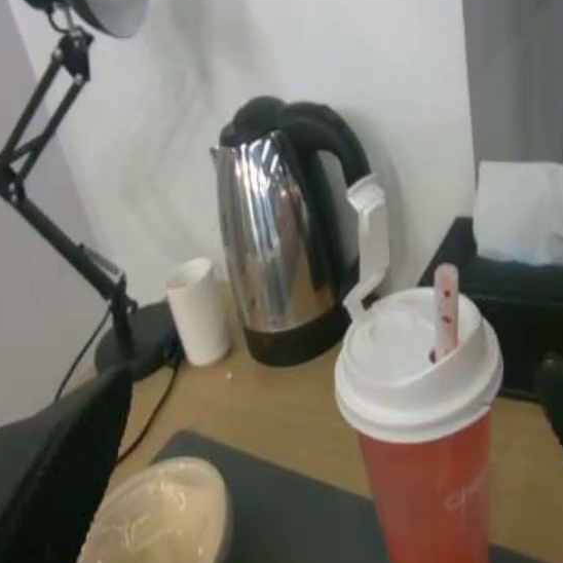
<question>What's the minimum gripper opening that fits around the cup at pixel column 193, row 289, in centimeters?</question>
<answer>~6.7 cm</answer>
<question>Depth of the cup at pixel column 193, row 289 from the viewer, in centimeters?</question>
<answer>~65.2 cm</answer>
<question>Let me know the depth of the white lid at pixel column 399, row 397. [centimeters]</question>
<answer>~24.6 cm</answer>
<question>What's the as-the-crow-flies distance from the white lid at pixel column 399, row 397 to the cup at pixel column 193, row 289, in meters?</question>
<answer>~0.449 m</answer>
